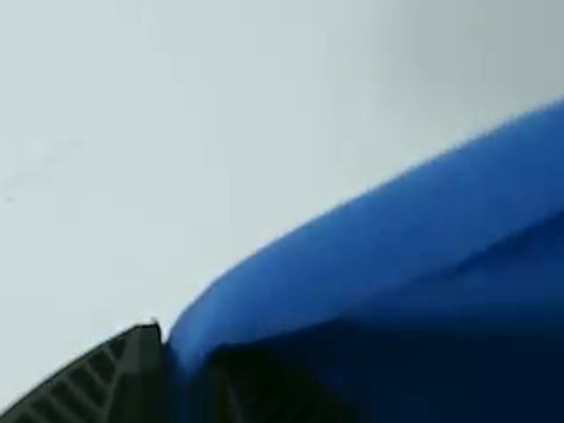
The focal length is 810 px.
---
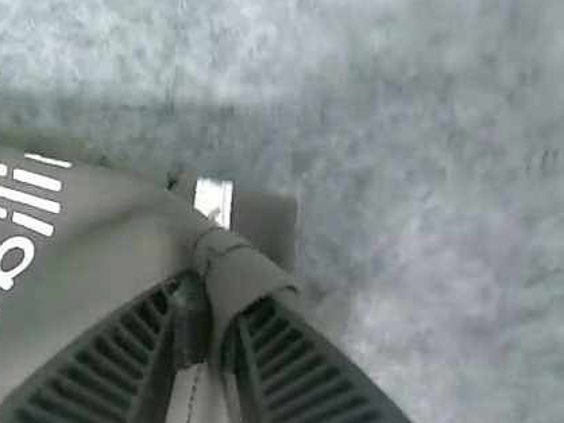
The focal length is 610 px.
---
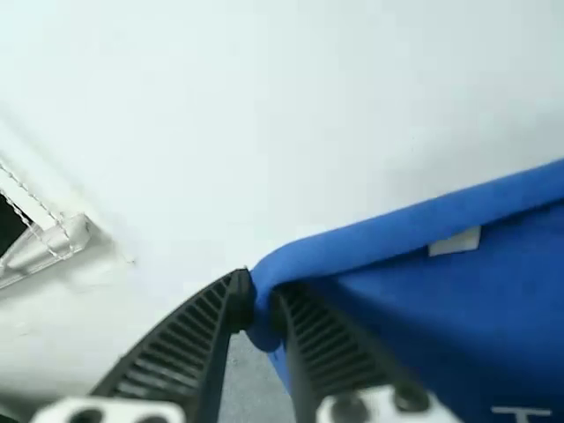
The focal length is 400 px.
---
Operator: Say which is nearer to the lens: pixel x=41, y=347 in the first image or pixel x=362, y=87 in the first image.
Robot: Pixel x=362, y=87 in the first image, by the look of it.
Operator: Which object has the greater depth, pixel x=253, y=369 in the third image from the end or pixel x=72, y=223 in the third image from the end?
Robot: Probably pixel x=72, y=223 in the third image from the end.
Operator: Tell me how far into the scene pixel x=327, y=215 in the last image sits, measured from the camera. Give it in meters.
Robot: Its depth is about 0.489 meters.
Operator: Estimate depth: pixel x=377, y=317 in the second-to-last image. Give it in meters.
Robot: 0.189 meters.
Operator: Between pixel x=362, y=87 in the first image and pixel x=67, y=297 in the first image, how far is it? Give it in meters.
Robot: ~0.140 meters
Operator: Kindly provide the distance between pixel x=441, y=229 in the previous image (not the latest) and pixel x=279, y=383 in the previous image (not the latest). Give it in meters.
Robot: Approximately 0.099 meters.
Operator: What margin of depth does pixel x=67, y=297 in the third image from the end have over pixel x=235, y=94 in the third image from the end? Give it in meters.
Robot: Depth difference is 0.043 meters.
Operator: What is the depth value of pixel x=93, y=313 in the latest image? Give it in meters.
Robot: 0.586 meters.
